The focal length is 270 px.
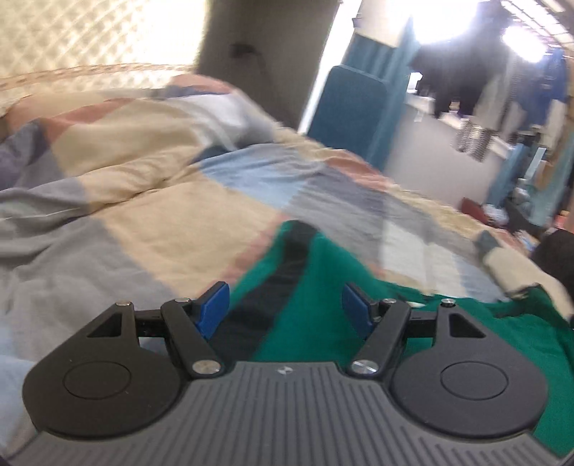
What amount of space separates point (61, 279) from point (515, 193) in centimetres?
259.0

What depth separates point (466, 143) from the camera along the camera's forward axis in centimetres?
162.3

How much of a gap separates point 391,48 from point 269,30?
1109 millimetres

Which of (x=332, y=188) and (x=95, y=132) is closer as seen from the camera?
(x=95, y=132)

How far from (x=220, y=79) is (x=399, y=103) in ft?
4.705

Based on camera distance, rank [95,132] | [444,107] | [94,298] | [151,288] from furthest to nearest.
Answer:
1. [444,107]
2. [95,132]
3. [151,288]
4. [94,298]

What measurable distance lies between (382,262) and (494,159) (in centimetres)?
238.3

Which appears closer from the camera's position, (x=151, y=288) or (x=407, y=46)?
(x=151, y=288)

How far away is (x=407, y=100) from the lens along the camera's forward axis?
186.9cm

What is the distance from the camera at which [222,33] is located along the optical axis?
1.005 meters

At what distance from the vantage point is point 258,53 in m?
1.235

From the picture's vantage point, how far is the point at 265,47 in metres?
1.212

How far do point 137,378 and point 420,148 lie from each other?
8.043 ft

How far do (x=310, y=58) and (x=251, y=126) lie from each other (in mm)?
896

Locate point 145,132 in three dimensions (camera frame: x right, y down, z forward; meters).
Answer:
(-0.224, -0.149, 0.364)

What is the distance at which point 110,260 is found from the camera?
22.9 centimetres

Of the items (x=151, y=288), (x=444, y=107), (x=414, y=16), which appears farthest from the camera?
(x=414, y=16)

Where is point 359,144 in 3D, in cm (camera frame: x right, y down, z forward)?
(37.7, -43.6, 133.7)

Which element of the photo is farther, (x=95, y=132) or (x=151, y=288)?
(x=95, y=132)

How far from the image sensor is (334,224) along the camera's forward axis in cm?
47.1

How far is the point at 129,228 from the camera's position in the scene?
27.8 centimetres

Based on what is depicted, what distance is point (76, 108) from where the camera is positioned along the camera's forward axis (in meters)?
0.312

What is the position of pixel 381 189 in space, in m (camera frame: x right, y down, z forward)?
(0.258, -0.102, 0.704)
